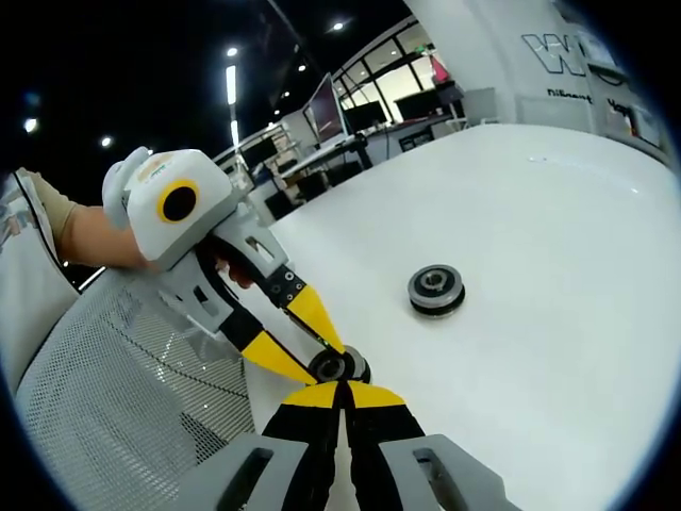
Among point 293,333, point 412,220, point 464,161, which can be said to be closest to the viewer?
point 293,333

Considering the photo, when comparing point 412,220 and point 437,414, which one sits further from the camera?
point 412,220

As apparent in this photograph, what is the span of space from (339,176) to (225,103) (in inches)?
99.33

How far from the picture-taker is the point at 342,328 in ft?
0.604

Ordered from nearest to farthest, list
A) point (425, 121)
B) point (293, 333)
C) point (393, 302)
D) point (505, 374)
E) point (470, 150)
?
1. point (505, 374)
2. point (393, 302)
3. point (293, 333)
4. point (470, 150)
5. point (425, 121)

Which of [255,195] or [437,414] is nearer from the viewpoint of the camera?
[437,414]

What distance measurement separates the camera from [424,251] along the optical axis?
21.7 centimetres

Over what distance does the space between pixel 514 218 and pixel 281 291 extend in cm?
24.5

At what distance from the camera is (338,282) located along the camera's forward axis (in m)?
0.237

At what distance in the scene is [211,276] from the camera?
13.1cm

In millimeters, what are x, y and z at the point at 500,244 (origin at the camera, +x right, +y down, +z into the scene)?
(150, -24, 175)

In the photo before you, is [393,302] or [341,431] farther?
[393,302]

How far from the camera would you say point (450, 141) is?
2.004 feet

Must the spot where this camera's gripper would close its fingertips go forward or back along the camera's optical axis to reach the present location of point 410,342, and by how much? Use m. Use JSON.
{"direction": "forward", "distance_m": 0.021}

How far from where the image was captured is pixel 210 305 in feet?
0.403

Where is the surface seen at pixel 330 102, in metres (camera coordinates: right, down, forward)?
(-0.042, -0.548, 0.589)

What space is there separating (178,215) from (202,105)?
3843 mm

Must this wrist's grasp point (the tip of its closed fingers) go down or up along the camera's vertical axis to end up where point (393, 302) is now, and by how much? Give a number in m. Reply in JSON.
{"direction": "up", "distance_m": 0.034}

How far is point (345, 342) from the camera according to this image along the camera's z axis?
17.0 centimetres

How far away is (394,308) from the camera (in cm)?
17.8

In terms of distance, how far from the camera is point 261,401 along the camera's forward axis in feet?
0.495

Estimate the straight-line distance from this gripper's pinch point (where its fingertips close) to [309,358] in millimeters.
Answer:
57

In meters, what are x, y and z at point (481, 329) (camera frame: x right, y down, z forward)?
(0.093, 0.040, 0.127)

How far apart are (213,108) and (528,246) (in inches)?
162.29

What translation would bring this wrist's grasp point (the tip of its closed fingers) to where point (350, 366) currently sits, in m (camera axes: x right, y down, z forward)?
(0.001, -0.002, 0.005)

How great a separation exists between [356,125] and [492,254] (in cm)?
250.8

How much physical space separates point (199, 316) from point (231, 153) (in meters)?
4.975
